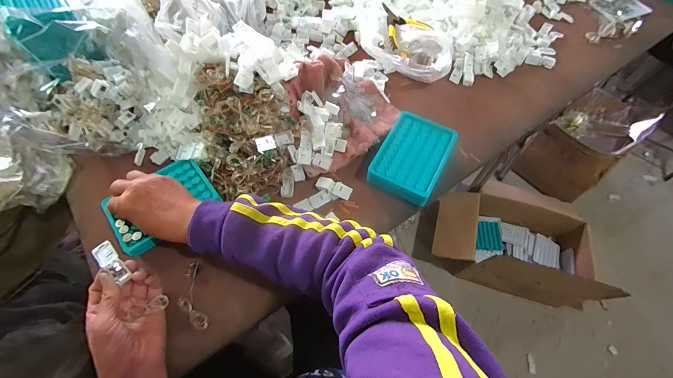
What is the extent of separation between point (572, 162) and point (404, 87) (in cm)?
90.6

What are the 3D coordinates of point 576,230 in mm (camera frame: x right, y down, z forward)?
(854, 147, 1113)

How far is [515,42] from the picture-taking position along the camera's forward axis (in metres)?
0.668

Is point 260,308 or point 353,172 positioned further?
point 353,172

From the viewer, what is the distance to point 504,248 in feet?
3.831

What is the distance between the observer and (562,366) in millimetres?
1033

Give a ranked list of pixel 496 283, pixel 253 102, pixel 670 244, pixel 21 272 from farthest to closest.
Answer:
pixel 670 244 > pixel 496 283 > pixel 21 272 > pixel 253 102

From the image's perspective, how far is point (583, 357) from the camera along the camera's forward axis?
103.5 centimetres

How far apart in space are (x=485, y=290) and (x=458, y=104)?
2.752ft

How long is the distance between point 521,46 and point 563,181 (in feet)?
2.458

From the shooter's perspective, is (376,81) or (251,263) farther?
(376,81)

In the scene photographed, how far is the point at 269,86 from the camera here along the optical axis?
0.454 m

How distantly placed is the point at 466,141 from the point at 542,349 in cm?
93.1

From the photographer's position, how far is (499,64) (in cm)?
63.6

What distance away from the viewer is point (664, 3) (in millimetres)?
821

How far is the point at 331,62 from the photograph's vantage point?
1.854ft

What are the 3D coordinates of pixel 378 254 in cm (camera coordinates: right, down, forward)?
(3.9, 6.1, 29.0)

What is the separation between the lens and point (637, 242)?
48.50 inches

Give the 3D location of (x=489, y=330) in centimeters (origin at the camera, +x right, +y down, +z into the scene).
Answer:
(54.2, 50.2, 110.5)

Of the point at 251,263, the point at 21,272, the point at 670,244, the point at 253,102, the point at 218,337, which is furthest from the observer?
the point at 670,244

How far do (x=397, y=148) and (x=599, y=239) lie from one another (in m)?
1.287

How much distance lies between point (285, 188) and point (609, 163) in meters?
1.171

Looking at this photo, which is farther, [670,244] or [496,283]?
[670,244]
